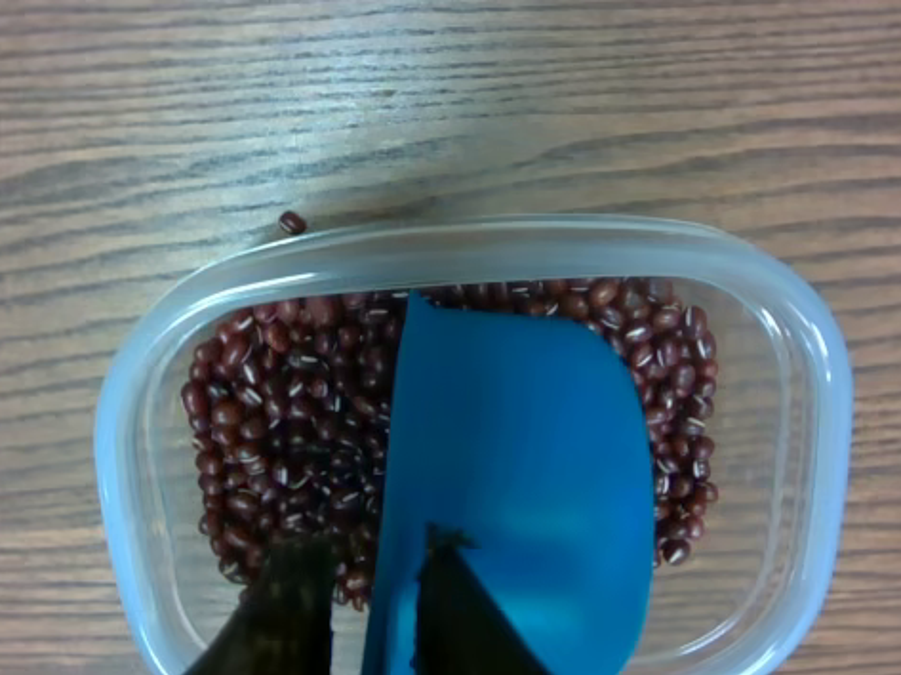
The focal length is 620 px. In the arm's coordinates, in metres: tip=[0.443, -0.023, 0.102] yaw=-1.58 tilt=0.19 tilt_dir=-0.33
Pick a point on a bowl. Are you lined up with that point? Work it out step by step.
Bowl: pixel (460, 254)
Where the gripper would land: (371, 420)
Error right in the image ≈ 0.017 m
Error up in the image ≈ 0.044 m
Image right, in the arm's axes = (cos(yaw), sin(yaw)) = (cos(-1.58), sin(-1.58)) = (-0.009, -1.000)
Image up, in the arm's axes = (-sin(yaw), cos(yaw)) = (1.000, -0.009)
Move = error right × image right + error up × image up = 0.017 × (-0.009, -1.000) + 0.044 × (1.000, -0.009) = (0.044, -0.017) m
New position = tip + move = (0.443, -0.023) + (0.044, -0.017) = (0.487, -0.040) m
Distance to move = √(0.044² + (-0.017)²) = 0.047 m
Lined up (within 0.02 m)? 0.047 ≥ 0.02, so no
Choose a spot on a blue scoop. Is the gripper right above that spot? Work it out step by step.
Blue scoop: pixel (515, 420)
Where the gripper would land: (371, 420)
Error right in the image ≈ 0.026 m
Error up in the image ≈ 0.014 m
Image right, in the arm's axes = (cos(yaw), sin(yaw)) = (cos(-1.58), sin(-1.58)) = (-0.009, -1.000)
Image up, in the arm's axes = (-sin(yaw), cos(yaw)) = (1.000, -0.009)
Move = error right × image right + error up × image up = 0.026 × (-0.009, -1.000) + 0.014 × (1.000, -0.009) = (0.014, -0.026) m
New position = tip + move = (0.443, -0.023) + (0.014, -0.026) = (0.457, -0.049) m
Distance to move = √(0.014² + (-0.026)²) = 0.030 m
Lined up (within 0.02 m)? 0.030 ≥ 0.02, so no
